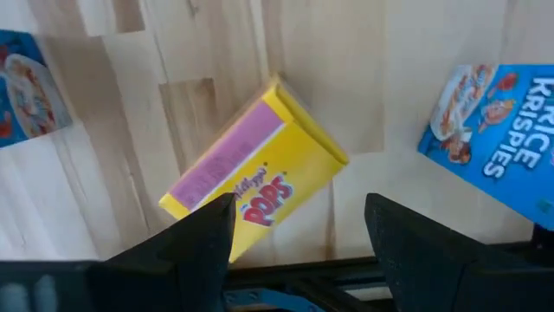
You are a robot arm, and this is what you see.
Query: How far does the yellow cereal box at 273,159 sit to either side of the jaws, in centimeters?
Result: 1.2 centimeters to the left, approximately.
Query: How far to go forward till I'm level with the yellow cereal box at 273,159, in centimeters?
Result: 0.8 centimeters forward.
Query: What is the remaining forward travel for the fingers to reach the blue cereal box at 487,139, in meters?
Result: 0.065 meters ahead.
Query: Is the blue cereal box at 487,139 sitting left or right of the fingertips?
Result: It's right for the blue cereal box at 487,139.
